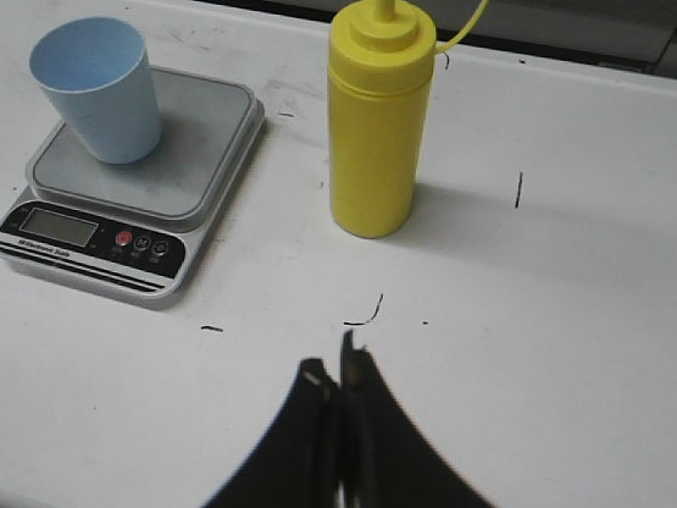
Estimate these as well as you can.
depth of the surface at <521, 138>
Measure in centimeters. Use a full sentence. From the look of it, the surface at <521, 138> is 51.5 centimeters from the camera.
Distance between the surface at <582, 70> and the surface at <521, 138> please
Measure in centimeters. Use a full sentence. Measured in 3D, the distance from the surface at <582, 70> to the surface at <521, 138> is 10.8 centimeters.
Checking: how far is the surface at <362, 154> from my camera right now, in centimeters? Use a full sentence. In this image, the depth of the surface at <362, 154> is roughly 37.7 centimeters.
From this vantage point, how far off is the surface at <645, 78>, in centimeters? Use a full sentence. The range from the camera to the surface at <645, 78> is 55.2 centimeters.
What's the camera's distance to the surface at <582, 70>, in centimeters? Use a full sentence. The camera is separated from the surface at <582, 70> by 55.9 centimeters.
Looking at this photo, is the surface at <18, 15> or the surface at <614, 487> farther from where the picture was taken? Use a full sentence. Between the surface at <18, 15> and the surface at <614, 487>, the more distant from the lens is the surface at <18, 15>.
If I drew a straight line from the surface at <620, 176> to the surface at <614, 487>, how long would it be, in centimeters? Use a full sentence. As the crow flies, the surface at <620, 176> to the surface at <614, 487> is 24.7 centimeters.
